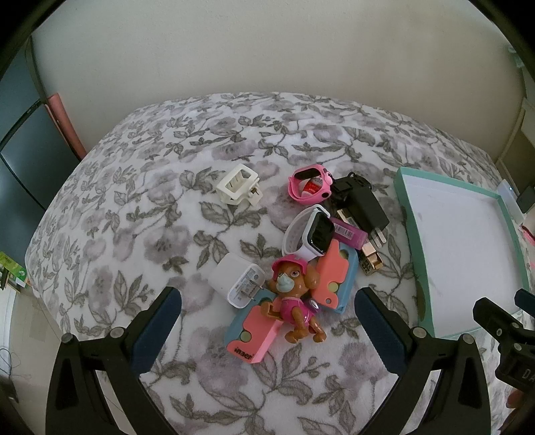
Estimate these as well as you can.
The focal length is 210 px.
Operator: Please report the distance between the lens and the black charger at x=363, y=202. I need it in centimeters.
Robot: I'd estimate 20.6 centimeters.
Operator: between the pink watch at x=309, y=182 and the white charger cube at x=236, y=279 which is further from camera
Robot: The pink watch.
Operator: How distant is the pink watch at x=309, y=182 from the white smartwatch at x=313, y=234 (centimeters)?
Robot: 9.4 centimeters
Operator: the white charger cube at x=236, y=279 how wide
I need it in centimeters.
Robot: 4.8 centimeters wide.
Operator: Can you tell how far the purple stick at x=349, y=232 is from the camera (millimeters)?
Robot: About 200 millimeters from the camera.
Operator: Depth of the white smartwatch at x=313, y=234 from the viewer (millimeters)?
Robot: Depth: 188 millimeters.
